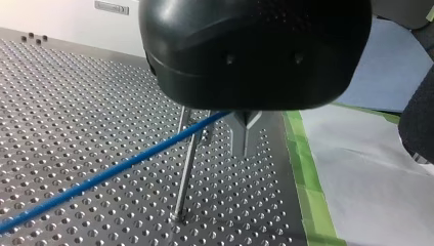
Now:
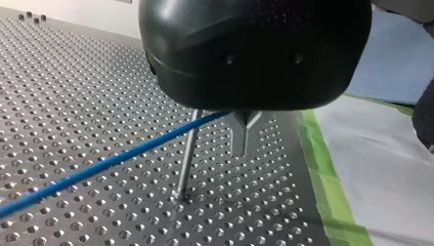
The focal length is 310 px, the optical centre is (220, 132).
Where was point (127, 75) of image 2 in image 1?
[126, 96]
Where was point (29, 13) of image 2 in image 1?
[31, 34]
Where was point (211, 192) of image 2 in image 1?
[205, 212]
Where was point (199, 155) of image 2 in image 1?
[194, 175]
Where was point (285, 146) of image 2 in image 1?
[274, 162]
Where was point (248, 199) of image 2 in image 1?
[239, 217]
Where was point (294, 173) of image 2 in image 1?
[282, 190]
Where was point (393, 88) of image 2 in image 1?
[381, 96]
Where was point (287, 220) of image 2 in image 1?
[274, 237]
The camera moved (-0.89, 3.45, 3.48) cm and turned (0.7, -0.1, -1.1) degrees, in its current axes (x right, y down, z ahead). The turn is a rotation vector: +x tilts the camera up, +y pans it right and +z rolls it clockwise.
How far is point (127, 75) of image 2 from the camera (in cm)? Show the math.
In image 1: (126, 96)
Lens distortion: small
Corrected for the turn = (126, 96) rotated by (-0.7, 0.1, 1.1) degrees = (127, 98)
Shift in y = 98 - 75 = 23 px
Pixels from centre = 98 - 132 = -34 px
Depth = (focal length × move down - pixels from centre × move ahead) / shift = (310 × 3.45 - (-34) × 3.48) / 23 = (1069.5 - (-118.32)) / 23 = 1187.82 / 23 = 51.6 cm
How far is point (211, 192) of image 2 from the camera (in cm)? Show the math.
In image 1: (205, 212)
Lens distortion: small
Corrected for the turn = (205, 212) rotated by (-0.7, 0.1, 1.1) degrees = (204, 216)
Shift in y = 216 - 192 = 24 px
Pixels from centre = 216 - 132 = 84 px
Depth = (focal length × move down - pixels from centre × move ahead) / shift = (310 × 3.45 - 84 × 3.48) / 24 = (1069.5 - 292.32) / 24 = 777.18 / 24 = 32.4 cm
